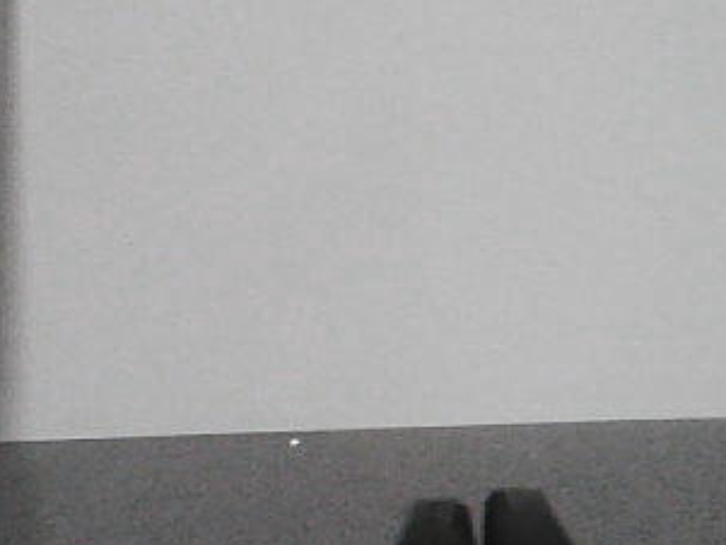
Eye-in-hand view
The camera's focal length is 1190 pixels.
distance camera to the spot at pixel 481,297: 63.4 centimeters.
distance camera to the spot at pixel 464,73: 60.8 centimeters.
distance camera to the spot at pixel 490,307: 63.5 centimeters.
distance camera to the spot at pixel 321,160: 62.4 centimeters.
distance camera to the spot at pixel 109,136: 62.6 centimeters.
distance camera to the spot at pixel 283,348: 65.0 centimeters.
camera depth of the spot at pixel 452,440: 59.7 centimeters.
